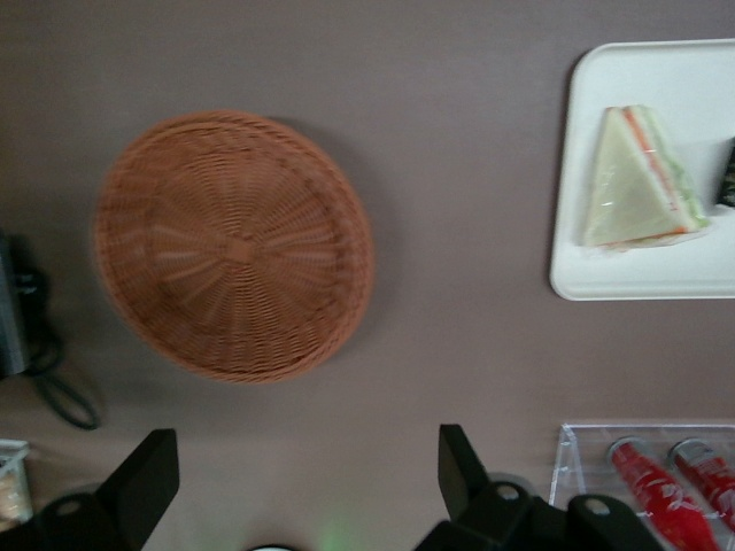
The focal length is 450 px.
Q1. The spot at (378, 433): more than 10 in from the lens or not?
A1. yes

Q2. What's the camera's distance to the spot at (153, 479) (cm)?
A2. 12.5 cm

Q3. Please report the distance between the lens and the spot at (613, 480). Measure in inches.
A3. 23.9 in

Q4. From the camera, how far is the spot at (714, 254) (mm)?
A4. 502 mm

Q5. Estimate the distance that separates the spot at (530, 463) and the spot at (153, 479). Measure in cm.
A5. 58.8 cm

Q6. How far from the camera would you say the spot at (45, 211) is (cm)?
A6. 51.0 cm

